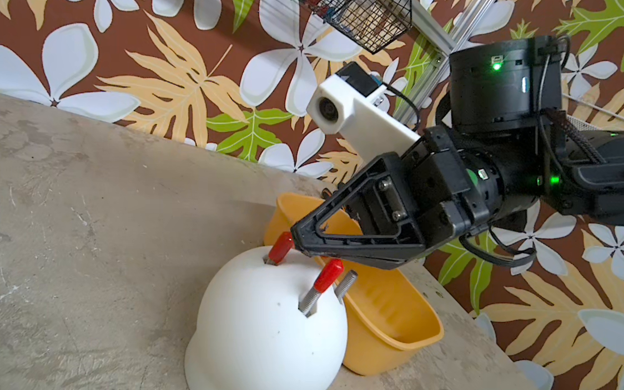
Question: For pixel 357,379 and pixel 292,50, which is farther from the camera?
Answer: pixel 292,50

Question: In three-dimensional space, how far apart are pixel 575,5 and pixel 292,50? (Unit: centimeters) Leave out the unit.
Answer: 56.2

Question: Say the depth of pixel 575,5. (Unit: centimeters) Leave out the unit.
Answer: 77.7

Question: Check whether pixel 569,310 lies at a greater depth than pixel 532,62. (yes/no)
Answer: Yes.

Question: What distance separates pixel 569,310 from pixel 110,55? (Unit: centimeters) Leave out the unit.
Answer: 86.9

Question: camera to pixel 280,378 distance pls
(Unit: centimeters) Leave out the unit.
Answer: 24.0

